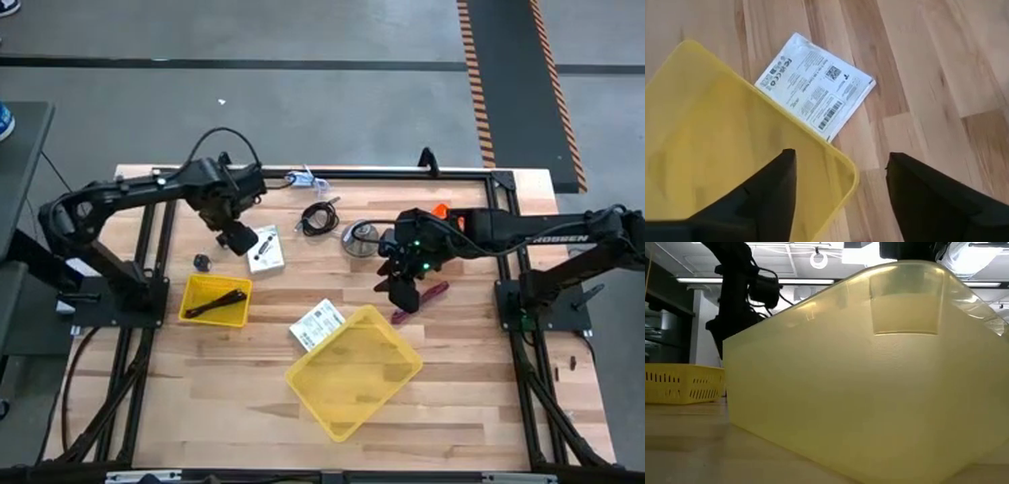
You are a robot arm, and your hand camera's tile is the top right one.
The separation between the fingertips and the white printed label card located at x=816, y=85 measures 212 millimetres.
